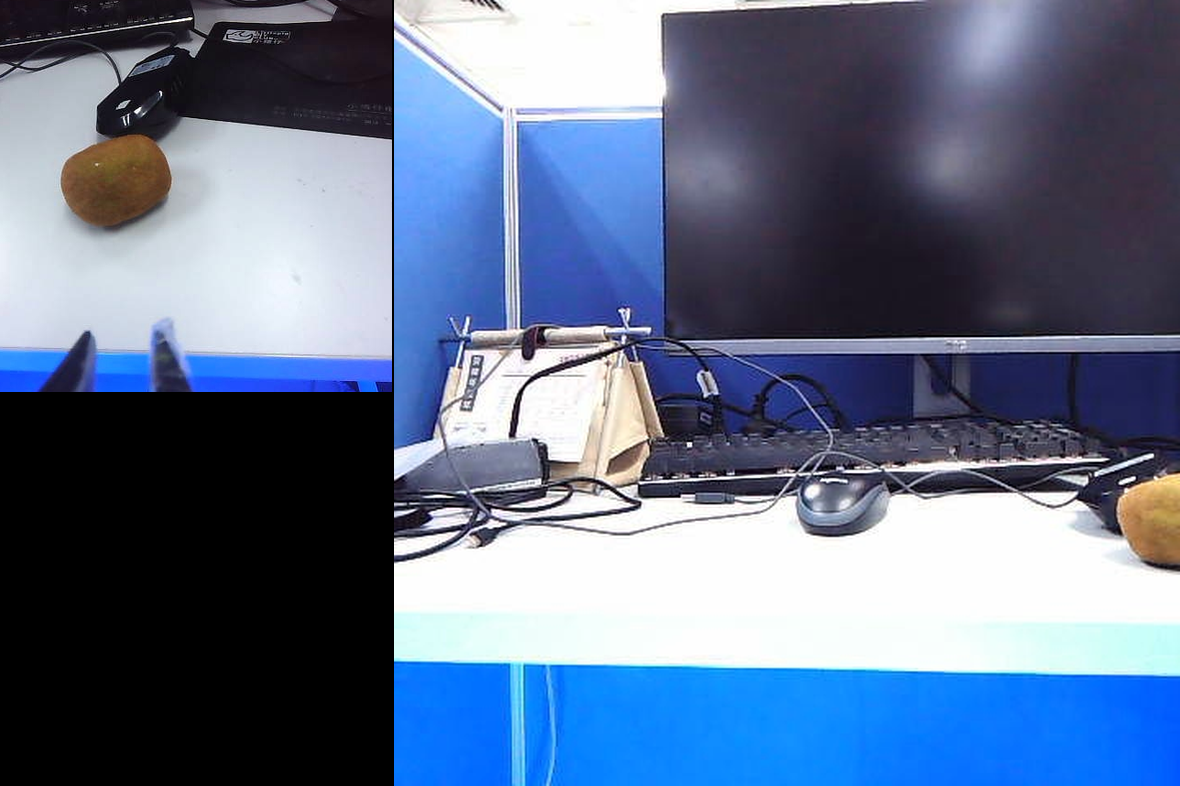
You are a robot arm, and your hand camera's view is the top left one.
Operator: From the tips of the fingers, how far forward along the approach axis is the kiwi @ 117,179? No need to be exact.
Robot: 15 centimeters.
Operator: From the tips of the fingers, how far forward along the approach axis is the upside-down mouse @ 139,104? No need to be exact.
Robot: 23 centimeters.
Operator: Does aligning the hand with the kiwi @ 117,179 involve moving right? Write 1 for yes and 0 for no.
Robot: 0
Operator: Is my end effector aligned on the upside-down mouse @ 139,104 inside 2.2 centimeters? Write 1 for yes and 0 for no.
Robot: 0
